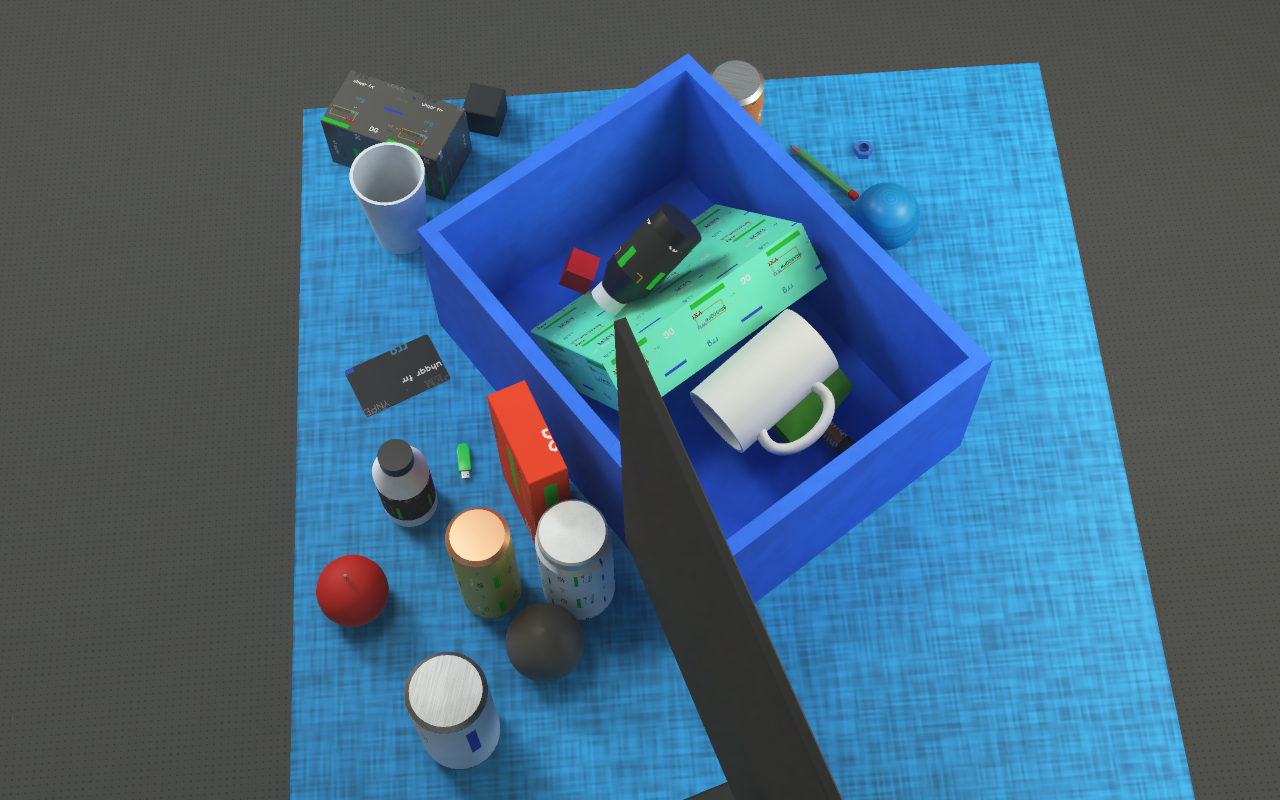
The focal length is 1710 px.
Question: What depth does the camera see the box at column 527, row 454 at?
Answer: approximately 139 centimetres

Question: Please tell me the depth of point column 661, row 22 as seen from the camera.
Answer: approximately 268 centimetres

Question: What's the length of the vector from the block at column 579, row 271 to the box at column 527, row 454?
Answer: approximately 24 centimetres

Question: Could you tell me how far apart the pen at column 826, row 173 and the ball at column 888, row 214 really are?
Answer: approximately 11 centimetres

